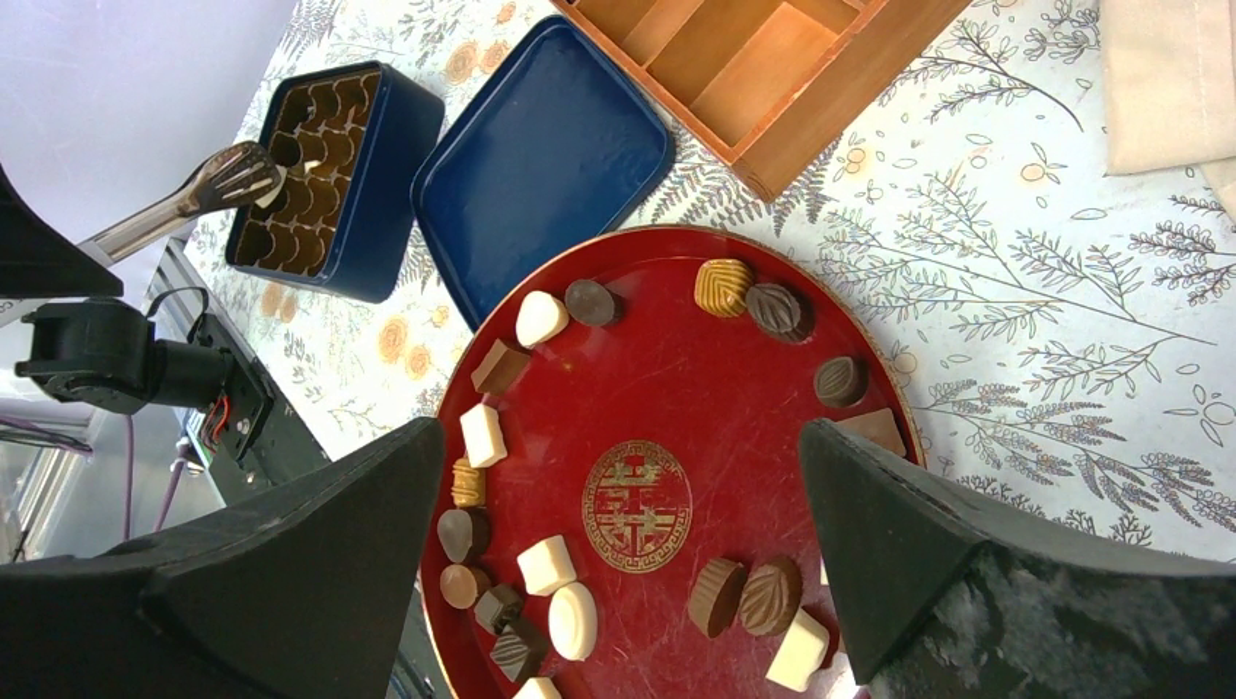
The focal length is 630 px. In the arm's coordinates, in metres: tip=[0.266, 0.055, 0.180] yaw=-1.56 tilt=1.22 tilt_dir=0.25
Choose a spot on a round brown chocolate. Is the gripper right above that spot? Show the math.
Round brown chocolate: at (593, 306)
Where the gripper would land: (830, 481)
Gap right in the image: about -0.121 m
Gap up in the image: about 0.103 m
Image right, in the arm's axes = (cos(yaw), sin(yaw)) = (cos(-1.56), sin(-1.56)) = (0.011, -1.000)
Image up, in the arm's axes = (-sin(yaw), cos(yaw)) = (1.000, 0.011)
Move = gap right * image right + gap up * image up = -0.121 * (0.011, -1.000) + 0.103 * (1.000, 0.011) = (0.102, 0.122) m
Target = tip + move = (0.266, 0.055) + (0.102, 0.122) = (0.368, 0.177) m
Distance to move = sqrt(0.102^2 + 0.122^2) = 0.159 m
Lined up (within 0.02 m)? 0.159 >= 0.02, so no
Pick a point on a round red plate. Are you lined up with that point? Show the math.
Round red plate: at (666, 392)
Where the gripper would land: (830, 481)
Gap right in the image: about -0.083 m
Gap up in the image: about 0.052 m
Image right, in the arm's axes = (cos(yaw), sin(yaw)) = (cos(-1.56), sin(-1.56)) = (0.011, -1.000)
Image up, in the arm's axes = (-sin(yaw), cos(yaw)) = (1.000, 0.011)
Move = gap right * image right + gap up * image up = -0.083 * (0.011, -1.000) + 0.052 * (1.000, 0.011) = (0.051, 0.084) m
Target = tip + move = (0.266, 0.055) + (0.051, 0.084) = (0.317, 0.139) m
Distance to move = sqrt(0.051^2 + 0.084^2) = 0.098 m
Lined up (within 0.02 m)? 0.098 >= 0.02, so no
